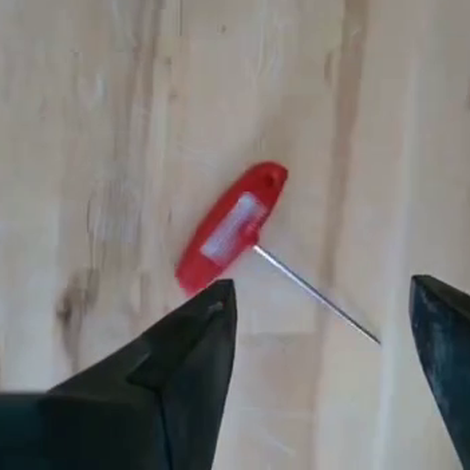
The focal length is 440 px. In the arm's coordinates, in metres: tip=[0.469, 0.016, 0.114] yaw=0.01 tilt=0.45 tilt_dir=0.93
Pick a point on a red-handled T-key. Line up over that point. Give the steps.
Red-handled T-key: at (230, 226)
Going straight down, the gripper lands at: (235, 263)
Offset right in the picture ≈ -0.003 m
Offset up in the picture ≈ 0.018 m
Picture right, in the arm's axes = (cos(yaw), sin(yaw)) = (cos(0.01), sin(0.01)) = (1.000, 0.010)
Picture up, in the arm's axes = (-sin(yaw), cos(yaw)) = (-0.010, 1.000)
Move = offset right · picture right + offset up · picture up = -0.003 · (1.000, 0.010) + 0.018 · (-0.010, 1.000) = (-0.003, 0.018) m
Goal = tip + move = (0.469, 0.016) + (-0.003, 0.018) = (0.466, 0.034) m
Length of the move = √((-0.003)² + 0.018²) = 0.018 m
Lined up to begin with (within 0.02 m)? 0.018 < 0.02, so yes
